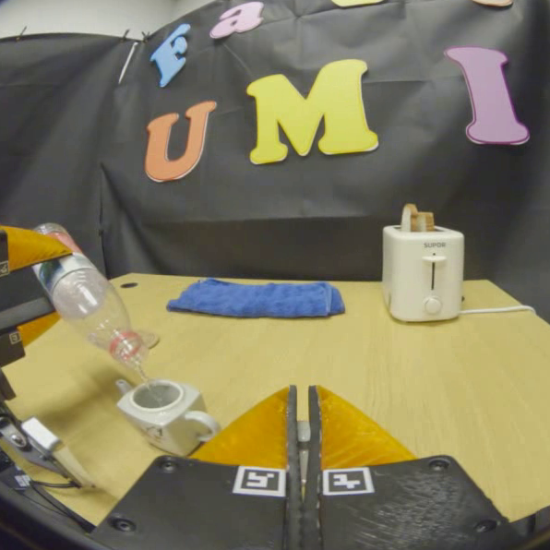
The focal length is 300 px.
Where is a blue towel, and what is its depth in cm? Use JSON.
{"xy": [215, 296], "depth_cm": 63.1}
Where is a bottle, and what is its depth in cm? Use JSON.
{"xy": [88, 304], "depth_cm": 19.5}
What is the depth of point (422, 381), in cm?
31.5
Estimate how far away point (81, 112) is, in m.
1.00
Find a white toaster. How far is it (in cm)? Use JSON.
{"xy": [420, 253], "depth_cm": 45.5}
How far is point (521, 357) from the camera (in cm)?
32.4
